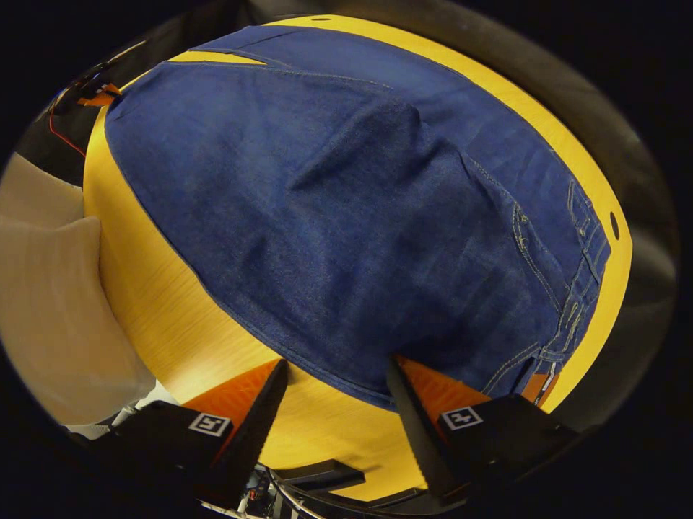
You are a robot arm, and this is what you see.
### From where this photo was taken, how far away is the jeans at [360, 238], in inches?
Relative to the camera, the jeans at [360, 238] sits at a depth of 5.2in.

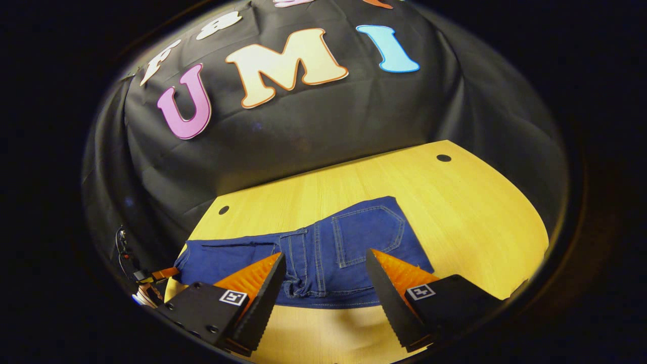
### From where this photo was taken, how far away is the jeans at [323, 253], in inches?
Relative to the camera, the jeans at [323, 253] sits at a depth of 10.0in.

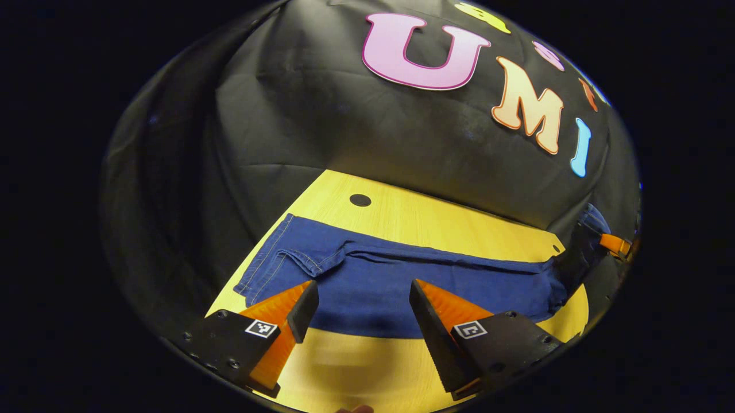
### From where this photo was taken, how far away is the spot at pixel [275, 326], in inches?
Relative to the camera, the spot at pixel [275, 326] sits at a depth of 2.5in.

